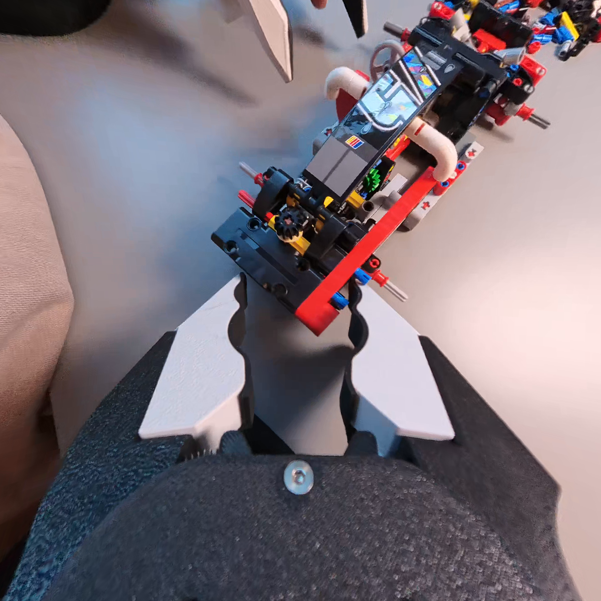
Checking: how far is the spot at (x=211, y=174) from my camera right now? Approximately 18.1 cm.
Which sits in front relative to the camera, the spot at (x=572, y=27) or the spot at (x=465, y=491)? The spot at (x=465, y=491).
distance from camera to the spot at (x=88, y=276)? Approximately 16.9 cm.
is the camera less than 5 cm away from the spot at (x=371, y=343) No.
What's the depth of the spot at (x=35, y=366) in this frame? Approximately 14.8 cm.
